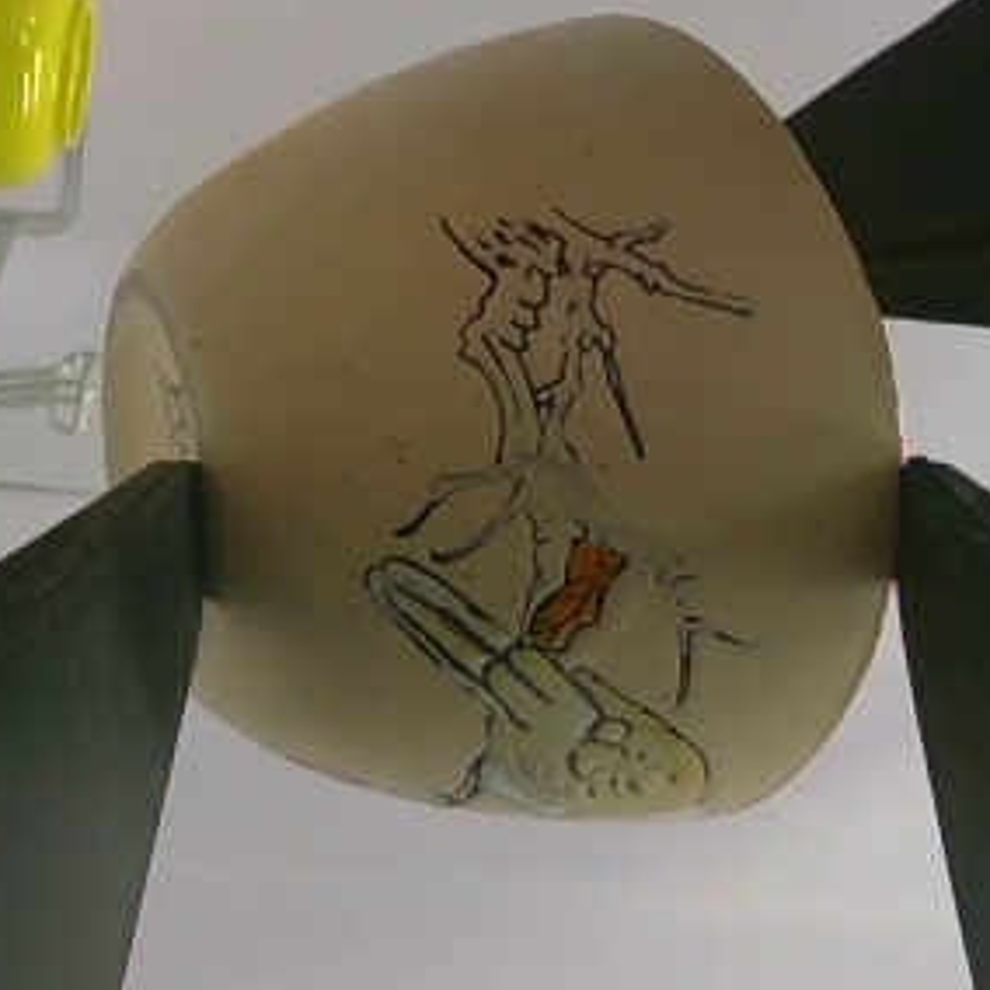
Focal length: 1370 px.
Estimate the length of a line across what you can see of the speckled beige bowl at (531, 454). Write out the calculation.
Real size ≈ 9.1 cm
Edge pixels: (373, 81), (657, 815)
Apparent size = √((657 − 373)² + (815 − 81)²) = 787 px
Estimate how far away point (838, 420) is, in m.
0.145
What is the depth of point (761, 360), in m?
0.144
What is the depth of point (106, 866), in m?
0.112
